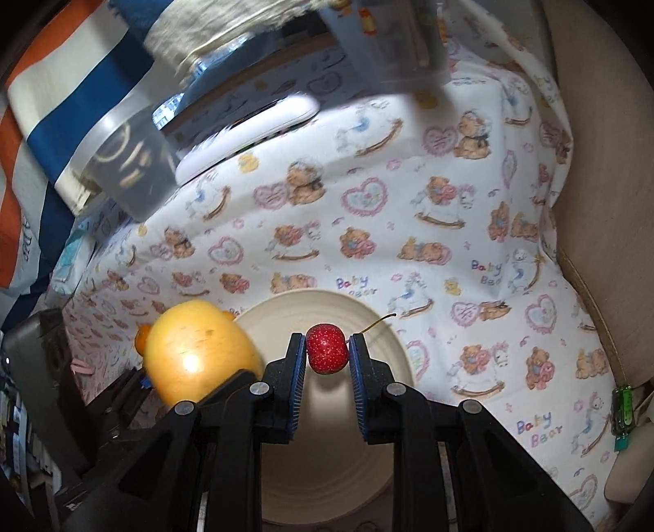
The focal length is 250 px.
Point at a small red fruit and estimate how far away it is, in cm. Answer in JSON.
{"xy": [328, 353], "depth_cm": 11.5}
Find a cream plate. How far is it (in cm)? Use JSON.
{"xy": [316, 479], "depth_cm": 14.0}
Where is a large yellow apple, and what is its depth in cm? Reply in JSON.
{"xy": [196, 348], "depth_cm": 12.9}
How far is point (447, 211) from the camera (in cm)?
18.1
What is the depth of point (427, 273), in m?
0.219
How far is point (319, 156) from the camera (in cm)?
15.9
